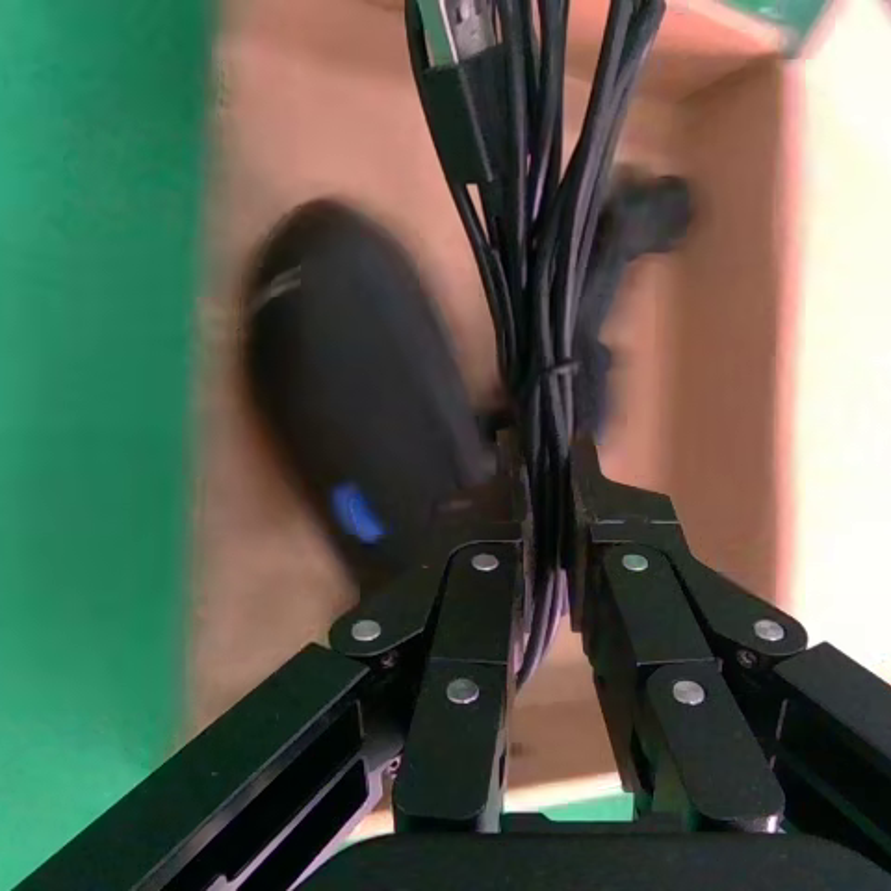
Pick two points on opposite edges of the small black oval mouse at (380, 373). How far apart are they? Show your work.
Actual span ≈ 5.8 cm
Opposite edges: (270, 435), (446, 336)
Span in the image = √((446 − 270)² + (435 − 336)²) = 202 px
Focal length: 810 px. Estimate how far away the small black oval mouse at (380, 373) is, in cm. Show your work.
Depth = focal length × actual span / span in the image = 810 × 5.8 / 202 = 23.3 cm
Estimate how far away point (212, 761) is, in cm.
8.1
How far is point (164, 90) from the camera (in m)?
0.214
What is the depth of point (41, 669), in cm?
20.2
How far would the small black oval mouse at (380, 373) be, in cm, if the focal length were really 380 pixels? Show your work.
Depth = focal length × actual span / span in the image = 380 × 5.8 / 202 = 10.9 cm
